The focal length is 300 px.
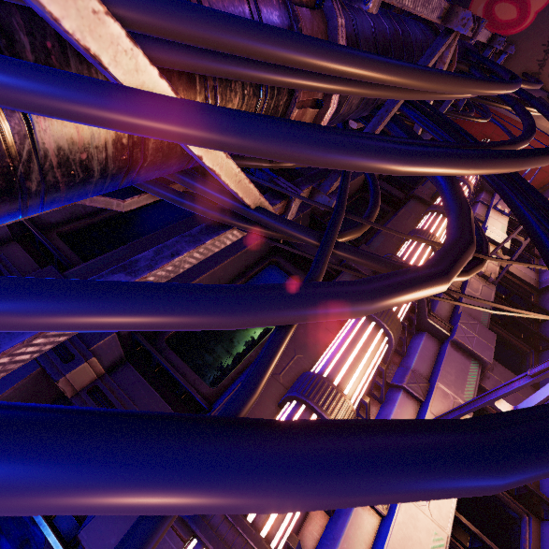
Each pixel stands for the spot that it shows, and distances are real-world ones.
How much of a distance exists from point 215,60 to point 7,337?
177 centimetres

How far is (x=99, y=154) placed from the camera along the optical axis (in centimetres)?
142

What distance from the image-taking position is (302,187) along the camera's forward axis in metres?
3.47

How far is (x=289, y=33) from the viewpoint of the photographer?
4.05 ft

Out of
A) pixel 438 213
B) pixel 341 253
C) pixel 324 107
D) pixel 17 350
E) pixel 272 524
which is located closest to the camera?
pixel 17 350

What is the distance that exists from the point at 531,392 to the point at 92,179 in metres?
8.05

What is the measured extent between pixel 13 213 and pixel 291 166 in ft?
8.50

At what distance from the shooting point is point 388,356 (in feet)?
16.2

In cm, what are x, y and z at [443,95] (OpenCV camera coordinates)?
(159, -168, 275)

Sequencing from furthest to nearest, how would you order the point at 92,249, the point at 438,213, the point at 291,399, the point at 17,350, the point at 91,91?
the point at 438,213 → the point at 92,249 → the point at 291,399 → the point at 17,350 → the point at 91,91

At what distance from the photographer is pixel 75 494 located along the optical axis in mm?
606

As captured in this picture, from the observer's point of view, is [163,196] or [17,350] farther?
[163,196]

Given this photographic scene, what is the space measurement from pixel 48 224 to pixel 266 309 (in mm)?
5967

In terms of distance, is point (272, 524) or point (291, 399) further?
point (291, 399)

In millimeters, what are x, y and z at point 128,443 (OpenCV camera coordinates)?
(-313, 362, 658)

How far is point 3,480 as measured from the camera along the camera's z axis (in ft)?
1.91

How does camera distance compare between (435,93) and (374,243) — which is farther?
(374,243)

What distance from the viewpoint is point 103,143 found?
1.40 meters

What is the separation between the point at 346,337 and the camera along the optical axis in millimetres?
4463

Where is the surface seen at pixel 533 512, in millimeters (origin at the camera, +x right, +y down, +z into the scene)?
(3862, 3543, 4549)

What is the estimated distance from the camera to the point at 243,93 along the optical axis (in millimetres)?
1897

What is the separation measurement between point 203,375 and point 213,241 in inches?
116

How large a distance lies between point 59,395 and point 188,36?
4032 mm
